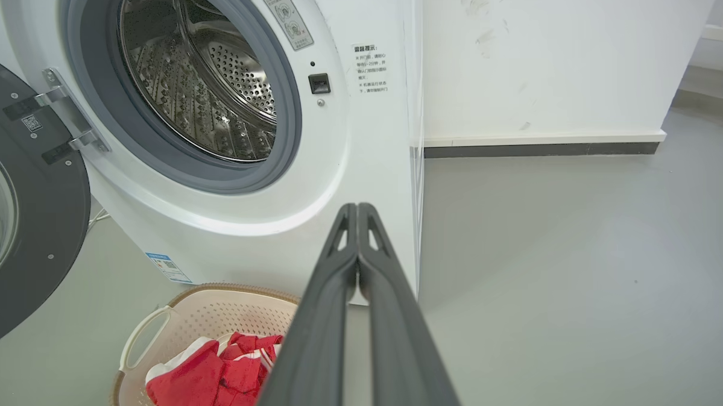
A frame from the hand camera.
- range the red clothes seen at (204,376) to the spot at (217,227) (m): 0.246
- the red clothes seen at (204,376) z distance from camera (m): 0.451
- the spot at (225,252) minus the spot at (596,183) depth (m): -0.247
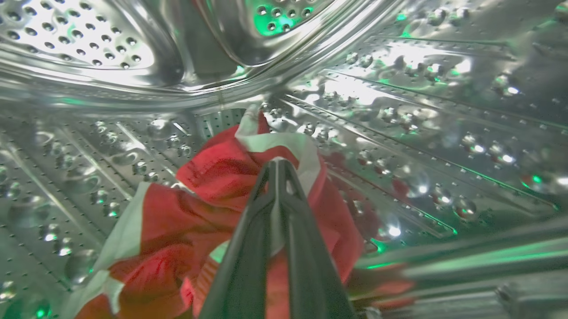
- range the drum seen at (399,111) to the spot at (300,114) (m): 0.109
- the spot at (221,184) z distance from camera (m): 0.181
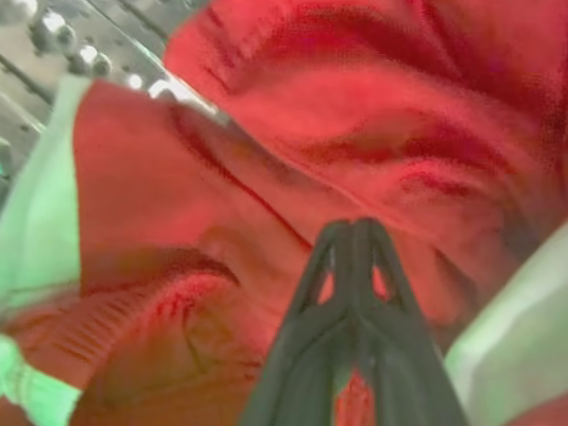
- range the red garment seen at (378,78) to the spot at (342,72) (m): 0.010
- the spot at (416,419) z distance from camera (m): 0.065
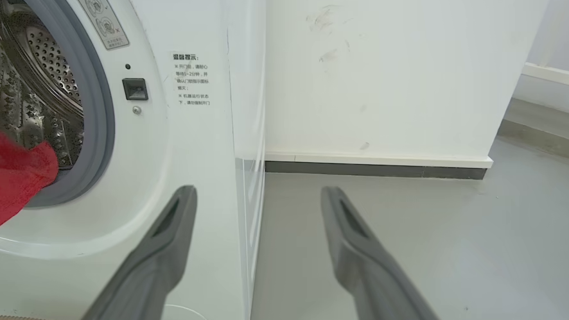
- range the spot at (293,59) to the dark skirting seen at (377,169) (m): 0.439
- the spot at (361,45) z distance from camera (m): 0.858
